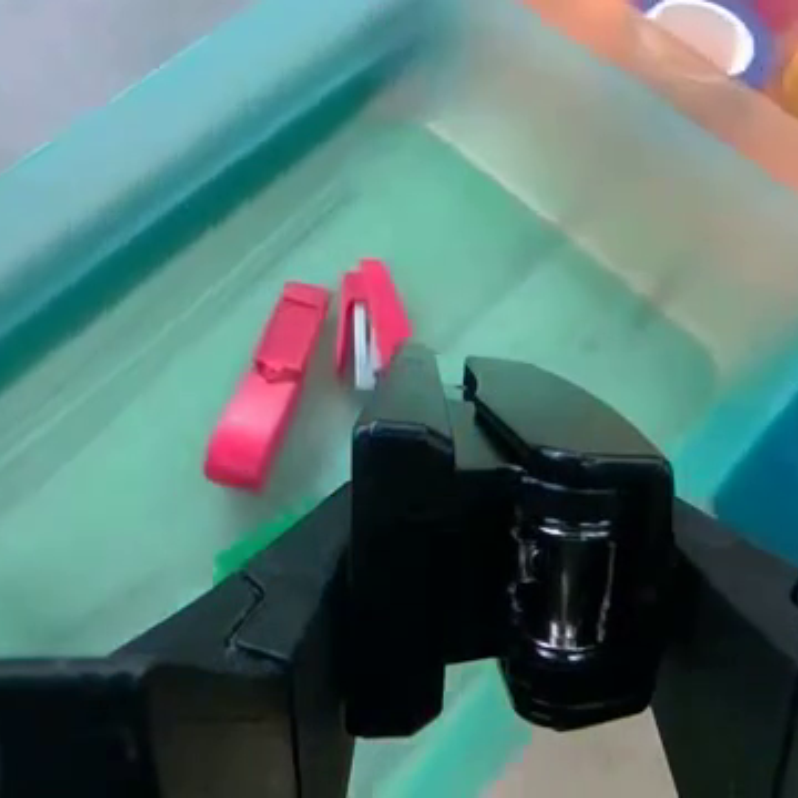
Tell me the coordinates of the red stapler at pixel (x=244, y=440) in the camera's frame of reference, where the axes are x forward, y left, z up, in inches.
(8.3, 2.1, -0.4)
